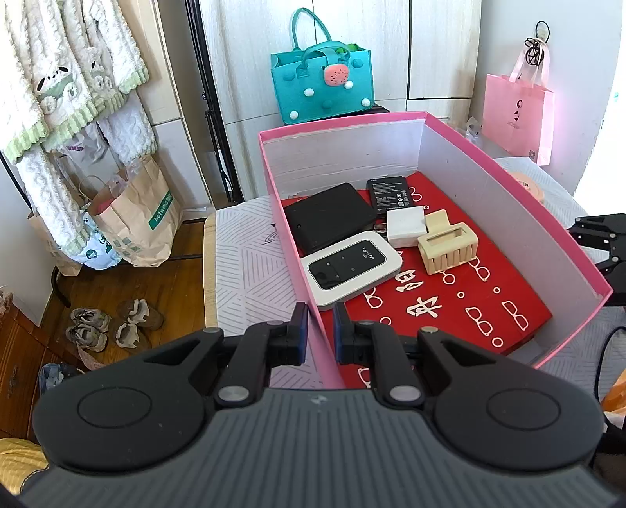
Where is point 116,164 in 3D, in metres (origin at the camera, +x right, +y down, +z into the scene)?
(-0.841, -0.328, 0.985)

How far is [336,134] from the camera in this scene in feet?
1.011

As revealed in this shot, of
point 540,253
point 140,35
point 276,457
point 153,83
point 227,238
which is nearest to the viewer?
point 276,457

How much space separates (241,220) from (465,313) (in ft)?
0.870

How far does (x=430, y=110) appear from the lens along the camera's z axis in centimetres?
109.2

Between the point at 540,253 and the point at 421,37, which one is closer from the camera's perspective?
the point at 540,253

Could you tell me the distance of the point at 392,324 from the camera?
0.763 ft

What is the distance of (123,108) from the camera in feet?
2.602

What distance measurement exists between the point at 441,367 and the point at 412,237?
22.1cm

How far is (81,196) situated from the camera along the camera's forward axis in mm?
1036

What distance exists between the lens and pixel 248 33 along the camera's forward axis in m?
0.739

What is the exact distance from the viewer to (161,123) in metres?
0.964

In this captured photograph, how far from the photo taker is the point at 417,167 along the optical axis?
1.193 feet

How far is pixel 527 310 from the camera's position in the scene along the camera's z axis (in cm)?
20.0

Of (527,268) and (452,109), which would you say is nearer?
(527,268)

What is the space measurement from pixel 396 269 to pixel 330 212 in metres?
0.095

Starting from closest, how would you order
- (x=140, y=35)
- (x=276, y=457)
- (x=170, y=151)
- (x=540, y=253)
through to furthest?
(x=276, y=457) < (x=540, y=253) < (x=140, y=35) < (x=170, y=151)

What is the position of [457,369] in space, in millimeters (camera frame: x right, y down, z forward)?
(36, 32, 64)

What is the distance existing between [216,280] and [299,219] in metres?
0.106

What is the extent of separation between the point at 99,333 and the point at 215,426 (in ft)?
4.088

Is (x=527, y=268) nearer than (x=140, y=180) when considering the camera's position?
Yes

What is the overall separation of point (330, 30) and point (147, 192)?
84.0 cm

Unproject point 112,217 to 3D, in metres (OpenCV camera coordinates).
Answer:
(-0.663, -0.082, 0.780)
